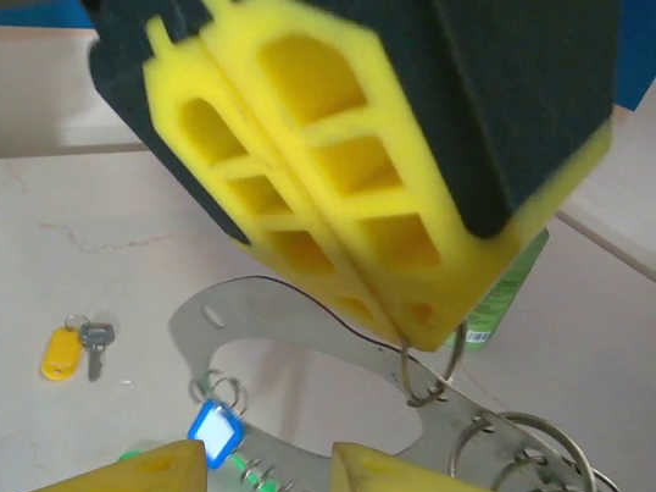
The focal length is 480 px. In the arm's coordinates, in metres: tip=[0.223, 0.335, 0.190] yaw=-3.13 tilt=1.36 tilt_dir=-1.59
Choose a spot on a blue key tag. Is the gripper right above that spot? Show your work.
Blue key tag: at (215, 430)
Where the gripper would land: (270, 464)
Offset right in the image ~ -0.011 m
Offset up in the image ~ 0.070 m
Image right, in the arm's axes = (cos(yaw), sin(yaw)) = (cos(-3.13), sin(-3.13)) = (-1.000, -0.012)
Image up, in the arm's axes = (-sin(yaw), cos(yaw)) = (0.012, -1.000)
Move = offset right * image right + offset up * image up = -0.011 * (-1.000, -0.012) + 0.070 * (0.012, -1.000) = (0.012, -0.070) m
Target = tip + move = (0.223, 0.335) + (0.012, -0.070) = (0.235, 0.265) m
Distance to move = sqrt(0.012**2 + (-0.070)**2) = 0.071 m
Lined up (within 0.02 m)? 0.071 >= 0.02, so no
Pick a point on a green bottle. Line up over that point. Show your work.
Green bottle: at (510, 294)
Where the gripper would land: (270, 464)
Offset right in the image ~ 0.191 m
Offset up in the image ~ 0.218 m
Image right, in the arm's axes = (cos(yaw), sin(yaw)) = (cos(-3.13), sin(-3.13)) = (-1.000, -0.012)
Image up, in the arm's axes = (-sin(yaw), cos(yaw)) = (0.012, -1.000)
Move = offset right * image right + offset up * image up = 0.191 * (-1.000, -0.012) + 0.218 * (0.012, -1.000) = (-0.188, -0.220) m
Target = tip + move = (0.223, 0.335) + (-0.188, -0.220) = (0.035, 0.115) m
Distance to move = sqrt((-0.188)**2 + (-0.220)**2) = 0.289 m
Already lined up (within 0.02 m)? 0.289 >= 0.02, so no
